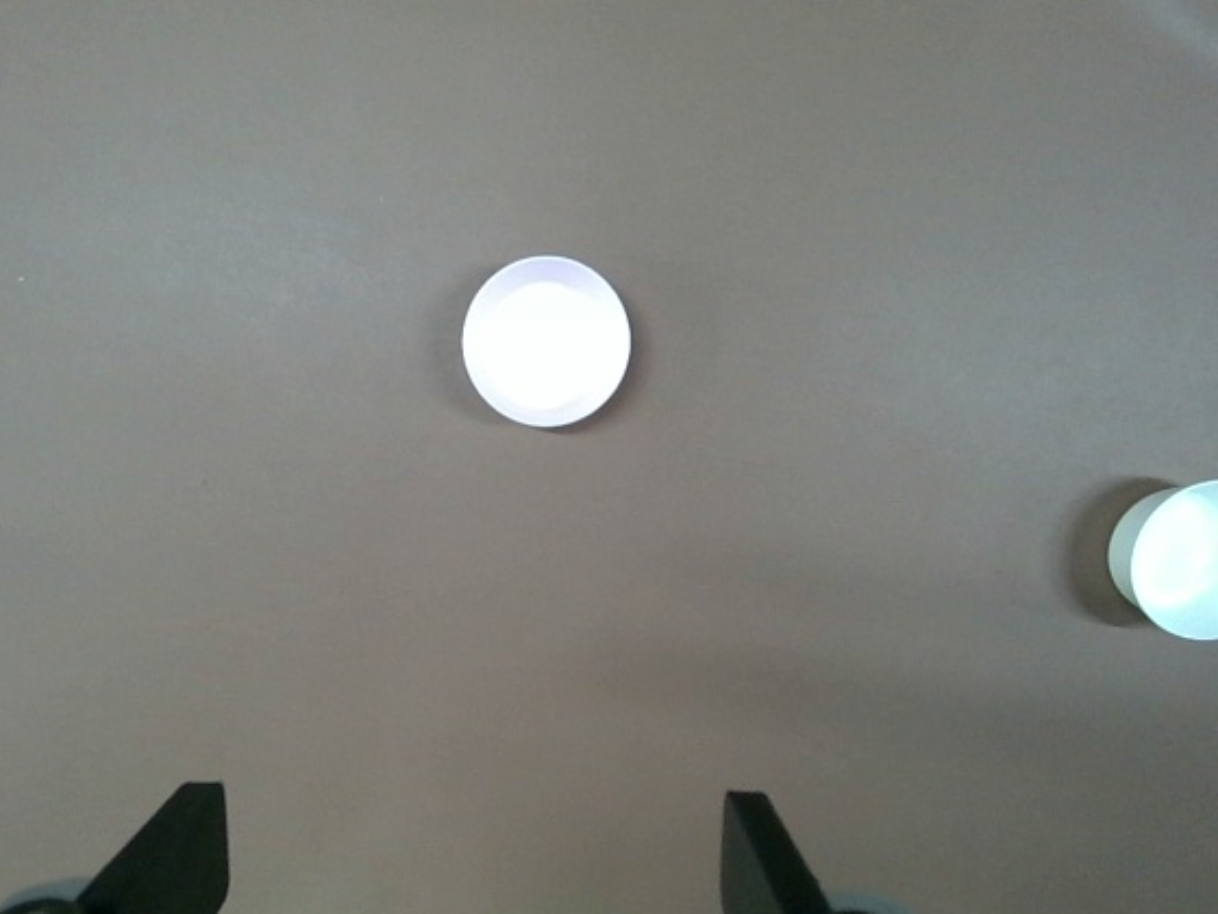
- the white bowl seen at (549, 342) width, estimated: 122 mm
- the white bowl seen at (549, 342) depth from viewpoint: 642 mm
